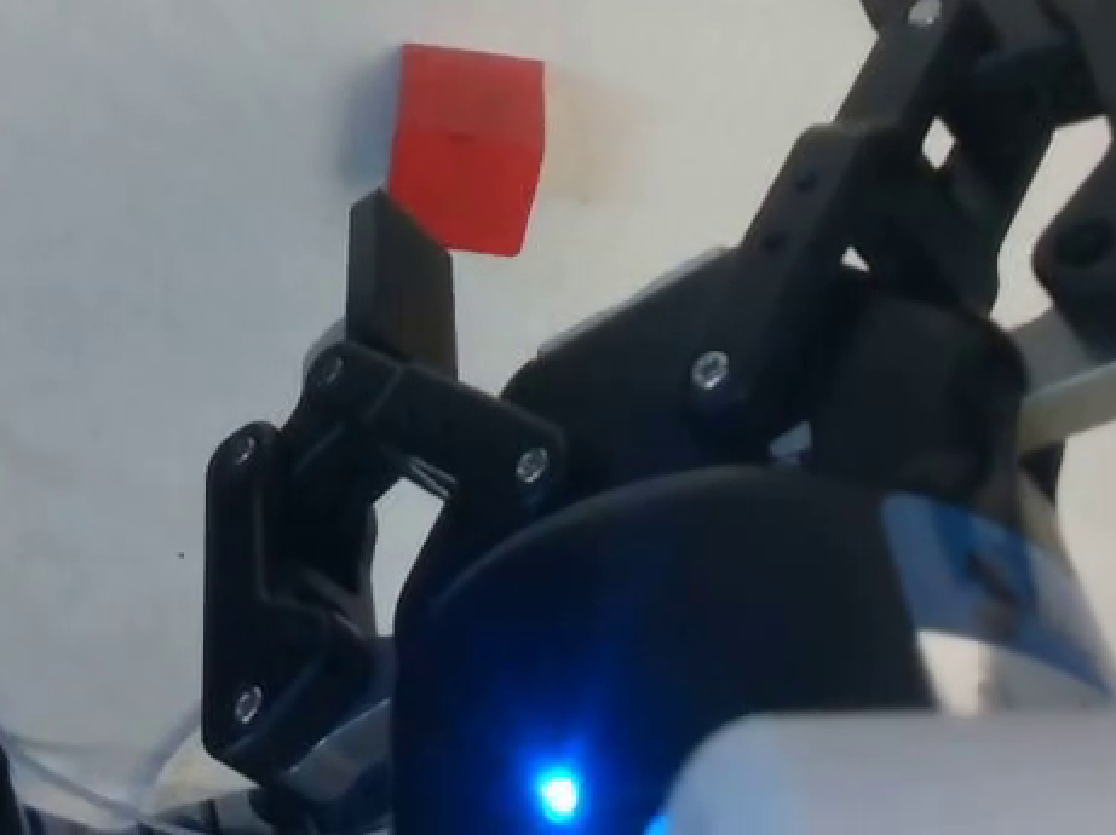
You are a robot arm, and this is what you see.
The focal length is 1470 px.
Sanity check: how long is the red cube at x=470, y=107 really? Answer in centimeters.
Roughly 6.8cm.
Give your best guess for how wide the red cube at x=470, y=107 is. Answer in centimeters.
Roughly 4.7cm.
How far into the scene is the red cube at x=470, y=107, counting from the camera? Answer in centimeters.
Roughly 48.1cm.
